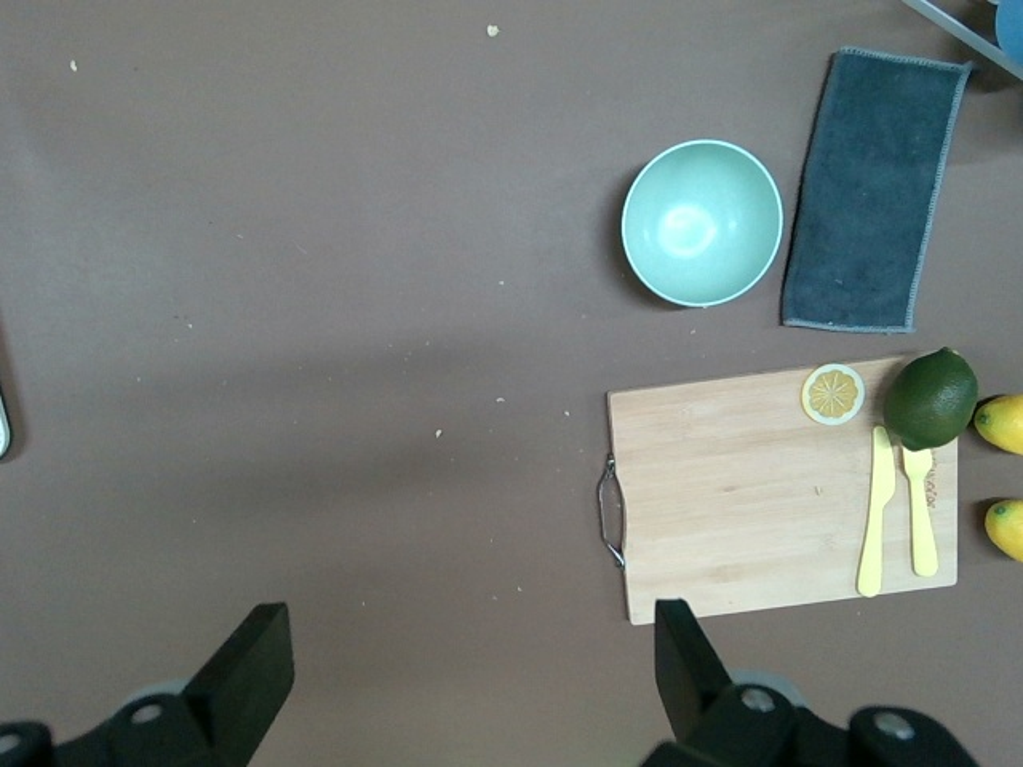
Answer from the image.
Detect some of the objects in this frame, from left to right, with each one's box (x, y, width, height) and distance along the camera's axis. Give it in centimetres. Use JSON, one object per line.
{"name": "wooden cutting board", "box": [609, 356, 348, 269], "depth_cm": 59.0}
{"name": "mint green bowl", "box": [622, 139, 161, 168], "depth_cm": 54.4}
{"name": "dark blue cloth", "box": [782, 48, 188, 284], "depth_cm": 54.1}
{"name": "lemon slice", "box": [801, 363, 64, 62], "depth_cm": 57.0}
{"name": "yellow knife", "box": [857, 425, 38, 173], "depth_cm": 58.6}

